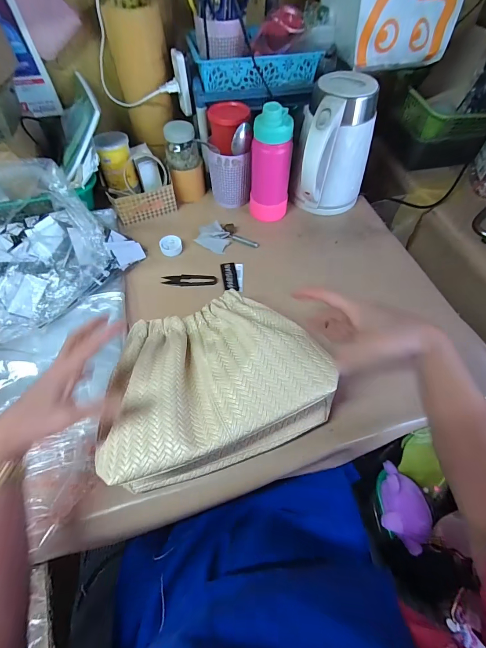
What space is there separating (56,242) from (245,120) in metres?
0.397

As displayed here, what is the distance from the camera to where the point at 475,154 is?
2.419 ft

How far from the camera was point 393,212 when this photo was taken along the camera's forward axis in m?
0.833

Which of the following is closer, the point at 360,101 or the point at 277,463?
the point at 277,463

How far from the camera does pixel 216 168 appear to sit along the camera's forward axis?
24.56 inches

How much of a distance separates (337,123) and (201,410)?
20.38 inches

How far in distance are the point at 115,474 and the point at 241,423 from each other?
136mm

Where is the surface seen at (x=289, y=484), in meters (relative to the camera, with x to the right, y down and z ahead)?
(0.070, 0.238, 0.468)

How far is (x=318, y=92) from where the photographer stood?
0.548m

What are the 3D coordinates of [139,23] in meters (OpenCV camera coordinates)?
(-0.181, -0.527, 0.552)

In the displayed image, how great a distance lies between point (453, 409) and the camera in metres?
0.336

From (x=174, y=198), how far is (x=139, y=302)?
0.853 ft

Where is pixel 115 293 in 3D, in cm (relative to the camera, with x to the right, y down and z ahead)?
(-22.2, -5.2, 54.8)

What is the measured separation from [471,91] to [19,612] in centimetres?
116.9

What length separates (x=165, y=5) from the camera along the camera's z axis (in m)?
0.602

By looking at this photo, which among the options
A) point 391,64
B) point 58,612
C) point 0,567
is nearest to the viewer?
point 0,567

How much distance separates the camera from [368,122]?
563 mm

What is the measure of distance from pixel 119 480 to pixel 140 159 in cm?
60.6

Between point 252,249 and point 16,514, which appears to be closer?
point 16,514

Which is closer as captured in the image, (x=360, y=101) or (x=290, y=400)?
(x=290, y=400)

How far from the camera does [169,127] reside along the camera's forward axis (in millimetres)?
607

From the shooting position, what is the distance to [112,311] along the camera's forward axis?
20.66 inches

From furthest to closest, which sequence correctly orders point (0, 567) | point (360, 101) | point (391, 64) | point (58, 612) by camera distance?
point (391, 64), point (360, 101), point (58, 612), point (0, 567)
